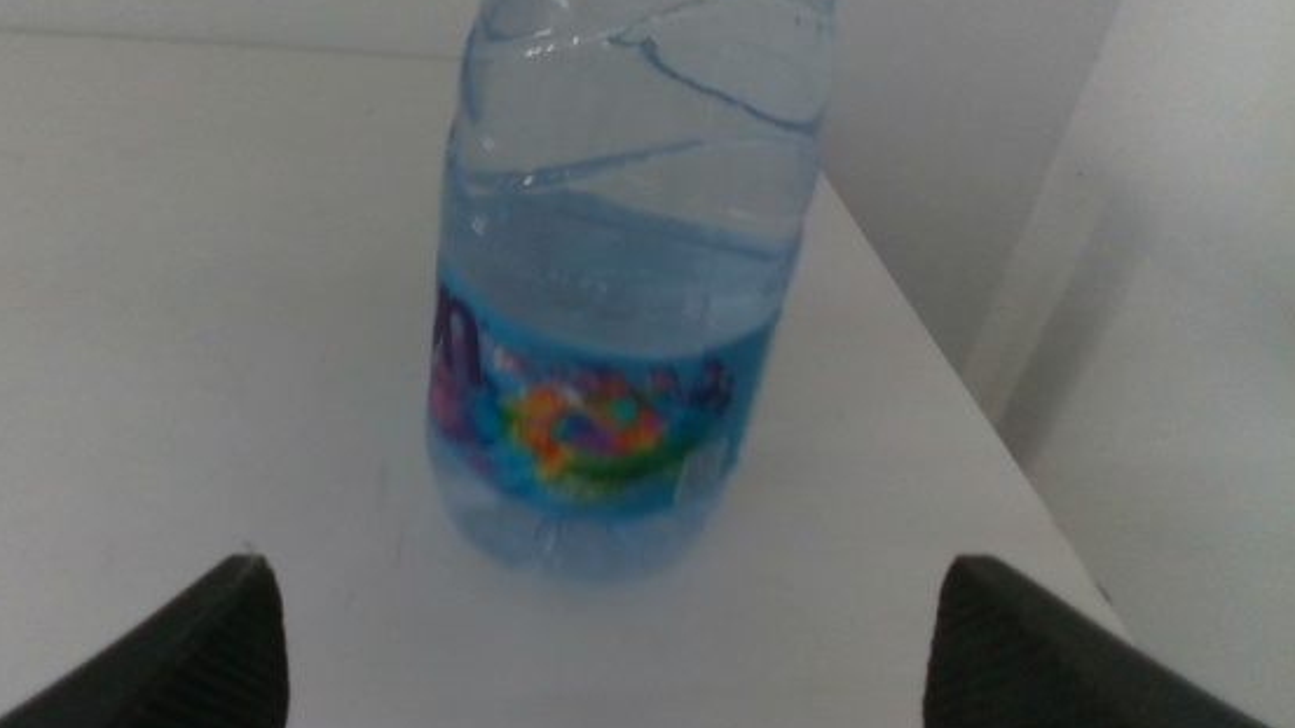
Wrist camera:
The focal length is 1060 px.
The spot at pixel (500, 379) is 56 millimetres above the tabletop.
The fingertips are 72 millimetres off the tabletop.
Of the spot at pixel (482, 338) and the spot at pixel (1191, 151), the spot at pixel (482, 338) is higher.
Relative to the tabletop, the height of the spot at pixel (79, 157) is 0 millimetres.
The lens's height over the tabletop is 167 millimetres.
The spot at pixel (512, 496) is 30 millimetres above the tabletop.
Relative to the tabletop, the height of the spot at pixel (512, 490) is 31 millimetres.
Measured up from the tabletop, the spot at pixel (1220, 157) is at 29 millimetres.
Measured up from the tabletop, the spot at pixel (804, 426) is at 0 millimetres.
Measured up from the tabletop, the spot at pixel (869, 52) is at 22 millimetres.
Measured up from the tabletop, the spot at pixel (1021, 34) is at 36 millimetres.
